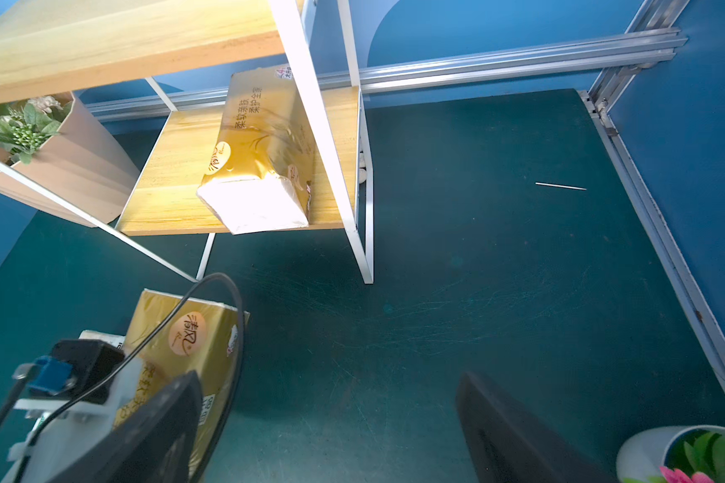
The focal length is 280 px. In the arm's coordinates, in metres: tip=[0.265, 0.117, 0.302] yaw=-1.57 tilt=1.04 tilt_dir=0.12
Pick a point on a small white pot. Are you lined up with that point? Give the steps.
Small white pot: at (643, 453)
Going straight down, the gripper lands at: (374, 418)
Error right in the picture ≈ 0.230 m
Error up in the picture ≈ -0.024 m
Picture right, in the arm's axes = (cos(yaw), sin(yaw)) = (cos(-1.57), sin(-1.57)) = (0.001, -1.000)
Picture up, in the arm's axes = (-sin(yaw), cos(yaw)) = (1.000, 0.001)
Move = error right × picture right + error up × picture up = 0.230 × (0.001, -1.000) + (-0.024) × (1.000, 0.001) = (-0.024, -0.230) m
New position = tip + move = (0.265, 0.117) + (-0.024, -0.230) = (0.241, -0.113) m
Length of the move = √((-0.024)² + (-0.230)²) = 0.231 m
Lined up (within 0.02 m)? 0.231 ≥ 0.02, so no
